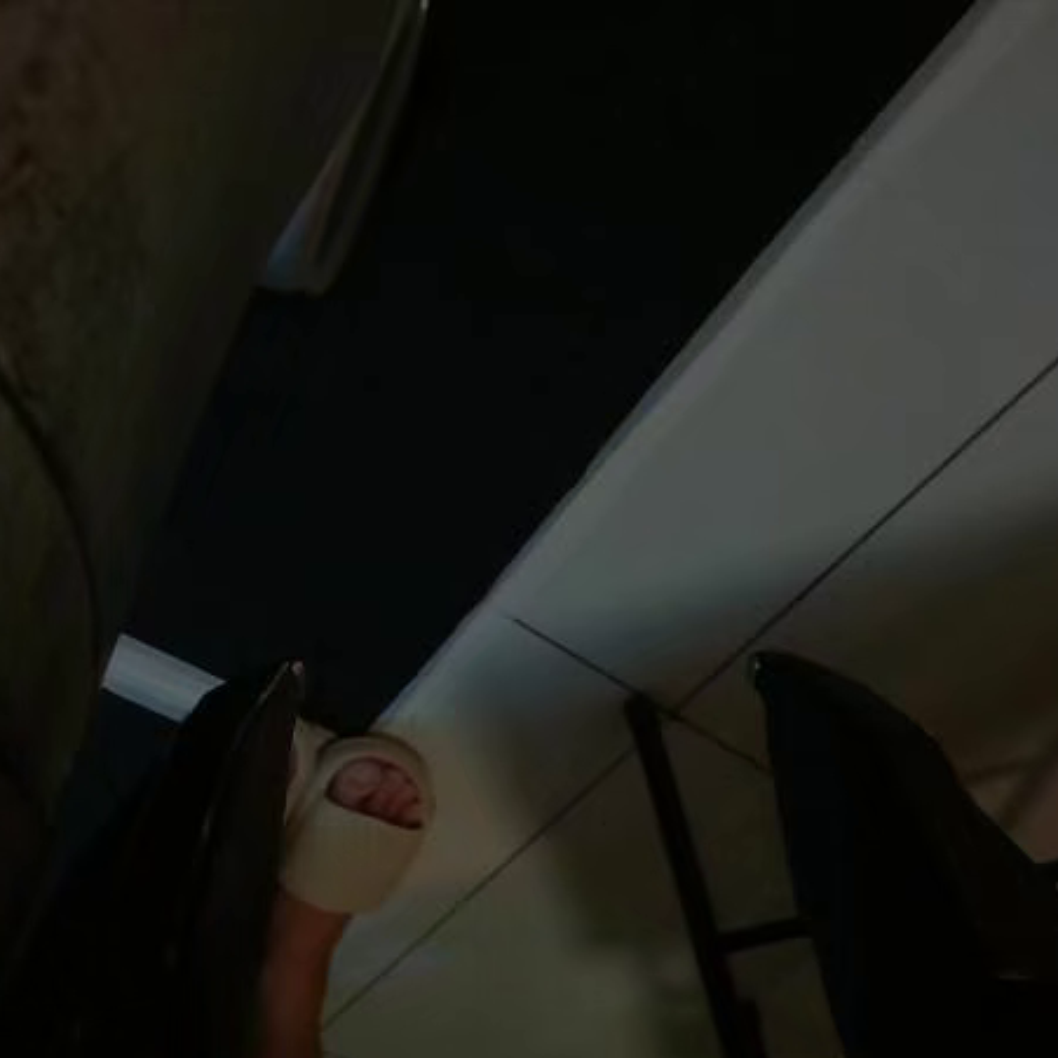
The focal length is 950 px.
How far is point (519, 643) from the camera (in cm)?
64.4
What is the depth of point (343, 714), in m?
0.67
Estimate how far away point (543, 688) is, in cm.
66.4
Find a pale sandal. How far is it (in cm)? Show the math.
Location: (348, 857)
Endpoints: (317, 905), (398, 742)
Apparent size = sqrt((398 - 317)^2 + (905 - 742)^2) = 182 px
Physical size: about 13.4 cm
Distance from the camera = focal length * physical size / apparent size = 950 * 13.4 / 182 = 69.9 cm
